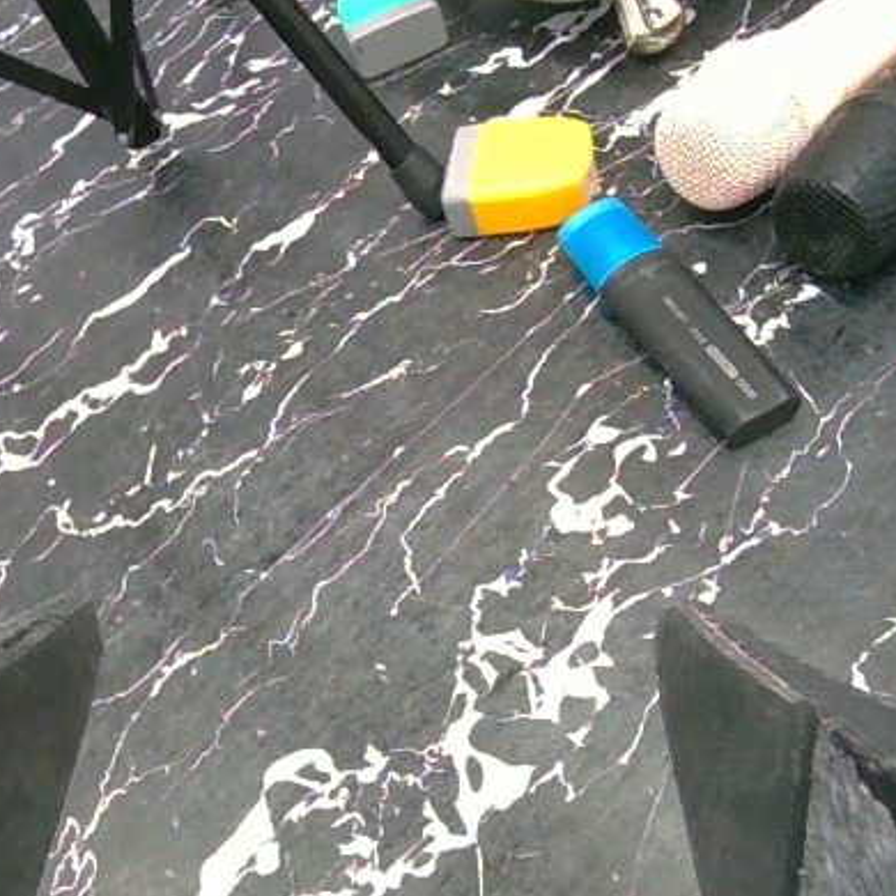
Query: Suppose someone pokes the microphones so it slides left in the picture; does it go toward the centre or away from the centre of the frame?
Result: toward the centre
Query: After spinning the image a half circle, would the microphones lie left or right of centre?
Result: left
